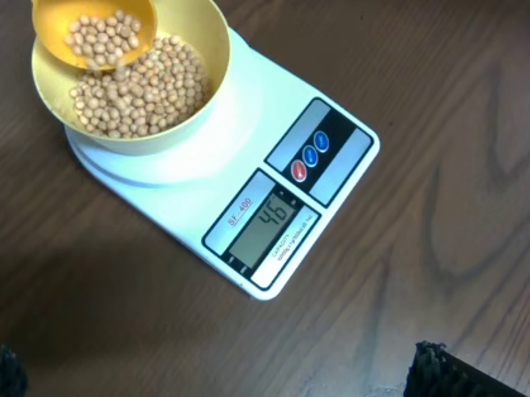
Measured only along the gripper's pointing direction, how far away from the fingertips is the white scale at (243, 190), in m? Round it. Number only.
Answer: 0.19
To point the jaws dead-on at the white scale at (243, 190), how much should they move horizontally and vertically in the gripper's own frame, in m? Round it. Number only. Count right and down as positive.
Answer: [0.02, 0.03]
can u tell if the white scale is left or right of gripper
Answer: right
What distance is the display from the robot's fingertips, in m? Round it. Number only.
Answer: 0.19
